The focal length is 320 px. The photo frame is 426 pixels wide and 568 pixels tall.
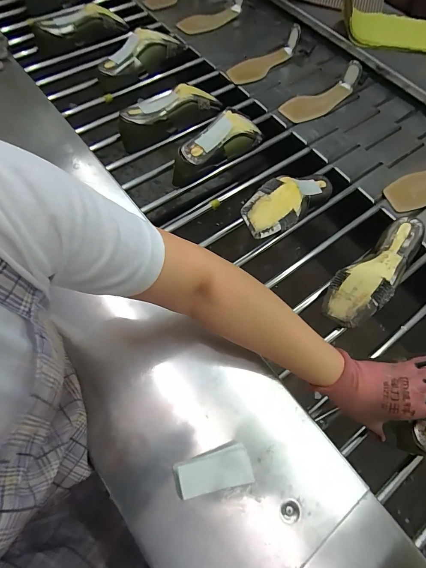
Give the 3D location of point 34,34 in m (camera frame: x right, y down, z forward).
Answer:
(-0.413, -0.578, 0.735)

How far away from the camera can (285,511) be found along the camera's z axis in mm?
369

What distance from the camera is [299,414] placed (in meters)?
0.418

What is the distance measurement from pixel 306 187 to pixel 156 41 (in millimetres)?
485

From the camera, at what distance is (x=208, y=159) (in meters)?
0.604

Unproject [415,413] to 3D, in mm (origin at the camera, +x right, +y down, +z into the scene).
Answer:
(237, 151, 372)

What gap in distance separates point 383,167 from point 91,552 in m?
0.846

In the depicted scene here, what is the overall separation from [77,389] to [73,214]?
0.247 metres

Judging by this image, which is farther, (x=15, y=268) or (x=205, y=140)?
(x=205, y=140)

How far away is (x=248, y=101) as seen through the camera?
723 mm

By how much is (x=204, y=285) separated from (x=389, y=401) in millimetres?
258

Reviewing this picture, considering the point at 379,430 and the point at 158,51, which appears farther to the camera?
the point at 158,51

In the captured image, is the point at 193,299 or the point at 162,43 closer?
the point at 193,299

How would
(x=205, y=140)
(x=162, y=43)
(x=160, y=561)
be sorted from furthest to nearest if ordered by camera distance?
(x=162, y=43) > (x=205, y=140) > (x=160, y=561)

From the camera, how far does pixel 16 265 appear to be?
0.203 metres

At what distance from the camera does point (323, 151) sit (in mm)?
673

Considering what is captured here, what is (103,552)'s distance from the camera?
0.447 m

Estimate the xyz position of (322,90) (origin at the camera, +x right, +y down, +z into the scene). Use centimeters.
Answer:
(26.2, -46.3, 75.8)

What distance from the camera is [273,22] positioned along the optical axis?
86.1cm

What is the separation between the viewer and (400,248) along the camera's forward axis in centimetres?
51.7

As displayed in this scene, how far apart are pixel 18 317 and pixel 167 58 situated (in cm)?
73.6

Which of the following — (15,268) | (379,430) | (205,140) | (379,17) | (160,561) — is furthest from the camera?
(379,17)

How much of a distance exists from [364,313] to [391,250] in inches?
4.55
